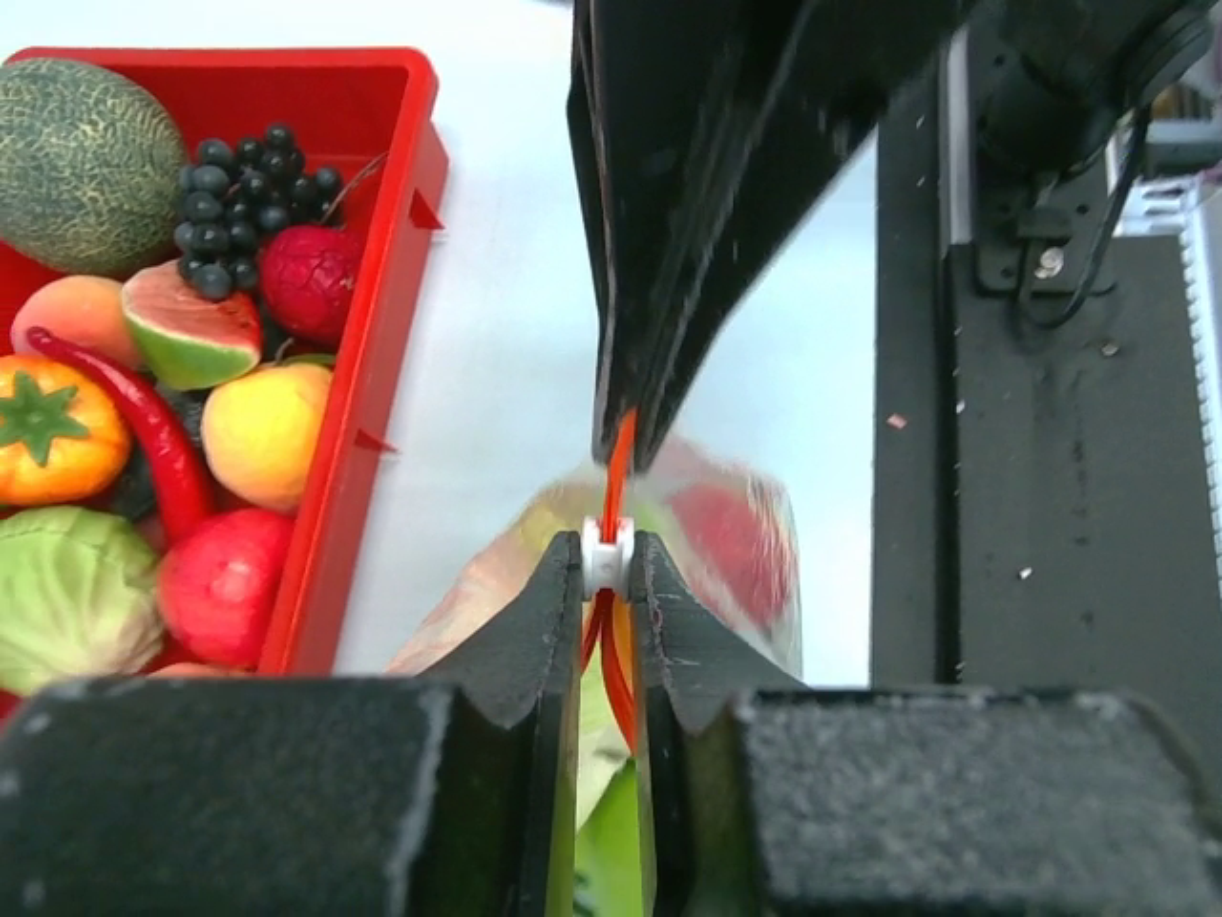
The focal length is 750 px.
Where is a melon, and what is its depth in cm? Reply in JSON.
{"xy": [90, 148], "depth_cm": 40.0}
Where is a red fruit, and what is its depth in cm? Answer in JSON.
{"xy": [218, 577], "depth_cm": 34.7}
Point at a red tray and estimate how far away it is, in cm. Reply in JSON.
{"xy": [354, 104], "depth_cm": 44.5}
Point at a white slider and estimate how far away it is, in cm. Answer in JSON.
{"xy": [604, 562], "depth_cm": 13.7}
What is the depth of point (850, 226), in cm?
43.8
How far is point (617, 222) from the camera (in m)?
0.115
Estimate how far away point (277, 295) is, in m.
0.403
